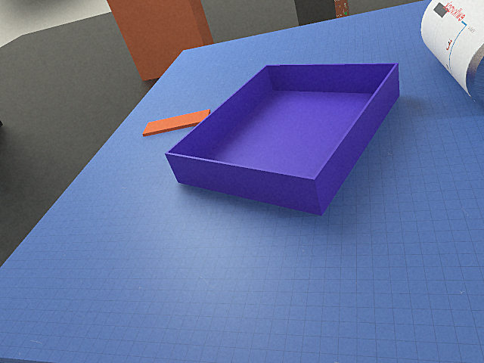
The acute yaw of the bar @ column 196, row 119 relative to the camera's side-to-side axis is 4 deg.
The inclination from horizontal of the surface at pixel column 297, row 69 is 90 deg.
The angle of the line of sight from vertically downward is 55 deg.
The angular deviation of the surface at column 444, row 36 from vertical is 20 deg.
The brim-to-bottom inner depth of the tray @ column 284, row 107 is 2.9 centimetres.
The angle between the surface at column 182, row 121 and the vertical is 89 deg.
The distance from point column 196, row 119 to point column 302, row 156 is 14.7 centimetres.
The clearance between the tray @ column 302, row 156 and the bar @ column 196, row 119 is 3.8 centimetres.
